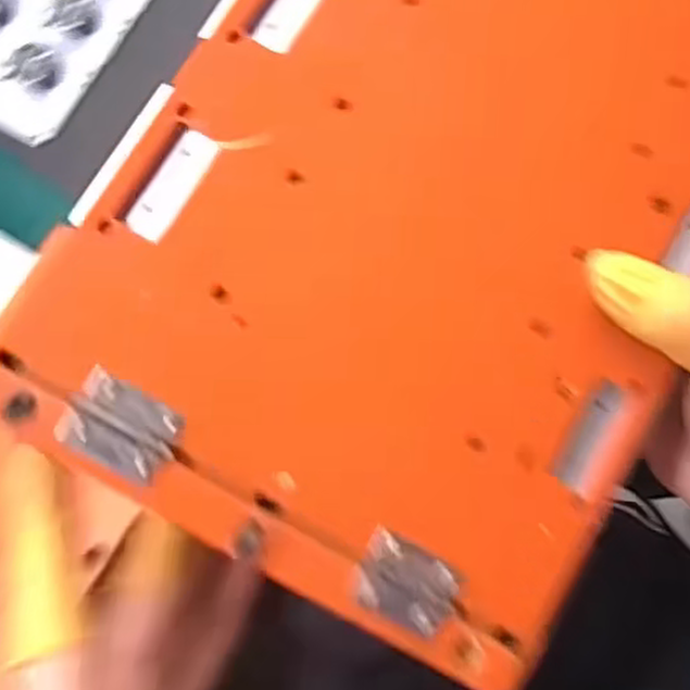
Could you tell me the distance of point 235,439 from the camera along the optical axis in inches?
8.65

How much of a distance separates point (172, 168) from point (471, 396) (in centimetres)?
10.3

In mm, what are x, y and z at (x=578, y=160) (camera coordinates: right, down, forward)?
(68, -54, 215)

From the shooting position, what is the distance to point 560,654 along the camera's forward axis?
0.46 m

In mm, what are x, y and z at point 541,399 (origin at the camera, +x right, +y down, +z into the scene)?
(56, 14, 221)

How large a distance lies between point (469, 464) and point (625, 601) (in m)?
0.28

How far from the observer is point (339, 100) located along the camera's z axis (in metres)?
0.21

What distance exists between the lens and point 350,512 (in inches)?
8.80

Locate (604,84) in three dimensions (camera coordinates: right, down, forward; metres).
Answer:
(0.077, -0.077, 0.212)

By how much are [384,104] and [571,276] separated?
0.238 ft

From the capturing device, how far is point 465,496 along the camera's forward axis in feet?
0.74

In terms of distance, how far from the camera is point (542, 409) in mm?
221

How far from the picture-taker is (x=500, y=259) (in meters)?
0.22

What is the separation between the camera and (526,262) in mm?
219

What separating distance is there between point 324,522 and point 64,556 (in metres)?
0.08

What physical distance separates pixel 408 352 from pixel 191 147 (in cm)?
8.2

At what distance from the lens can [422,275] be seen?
0.22 meters
